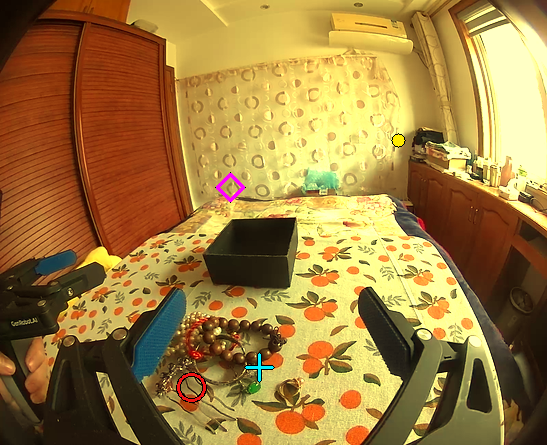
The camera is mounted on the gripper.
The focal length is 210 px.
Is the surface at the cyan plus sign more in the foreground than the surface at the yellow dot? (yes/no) Yes.
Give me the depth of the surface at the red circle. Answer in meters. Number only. 0.163
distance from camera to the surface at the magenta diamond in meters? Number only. 2.290
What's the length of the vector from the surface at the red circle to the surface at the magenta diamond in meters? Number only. 2.256
